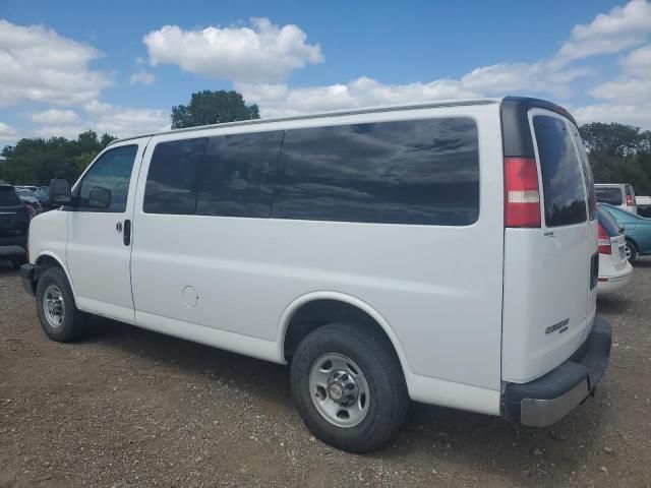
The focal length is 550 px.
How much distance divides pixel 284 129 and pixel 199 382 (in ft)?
7.53

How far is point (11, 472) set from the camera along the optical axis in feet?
10.6

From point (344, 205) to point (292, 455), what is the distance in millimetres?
1607

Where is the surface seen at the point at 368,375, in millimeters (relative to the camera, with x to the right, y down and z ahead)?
(257, 783, 3246)

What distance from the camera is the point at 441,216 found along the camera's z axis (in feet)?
9.81

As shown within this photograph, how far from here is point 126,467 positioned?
331 cm

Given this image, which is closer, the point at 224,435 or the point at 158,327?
the point at 224,435

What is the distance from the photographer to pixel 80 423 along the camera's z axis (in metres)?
3.87

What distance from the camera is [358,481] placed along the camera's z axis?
10.4 ft

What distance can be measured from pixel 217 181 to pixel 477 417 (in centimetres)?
260

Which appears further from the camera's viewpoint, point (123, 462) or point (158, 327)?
point (158, 327)

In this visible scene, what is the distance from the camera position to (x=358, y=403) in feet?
11.2

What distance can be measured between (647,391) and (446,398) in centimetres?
247

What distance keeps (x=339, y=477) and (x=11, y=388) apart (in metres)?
2.97

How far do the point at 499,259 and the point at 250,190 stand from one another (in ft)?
6.07

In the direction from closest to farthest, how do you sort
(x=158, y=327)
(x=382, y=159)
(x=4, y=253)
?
1. (x=382, y=159)
2. (x=158, y=327)
3. (x=4, y=253)

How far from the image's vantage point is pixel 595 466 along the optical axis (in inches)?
132

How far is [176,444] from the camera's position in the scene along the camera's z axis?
358cm

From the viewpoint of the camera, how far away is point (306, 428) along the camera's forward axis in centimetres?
380

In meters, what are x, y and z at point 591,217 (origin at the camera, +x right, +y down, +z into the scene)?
(1.79, -0.18, 3.67)

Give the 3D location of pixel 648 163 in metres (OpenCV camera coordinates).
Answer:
(34.80, -8.71, 58.81)

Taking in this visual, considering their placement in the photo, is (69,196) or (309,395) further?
(69,196)

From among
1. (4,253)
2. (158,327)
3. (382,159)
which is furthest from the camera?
(4,253)
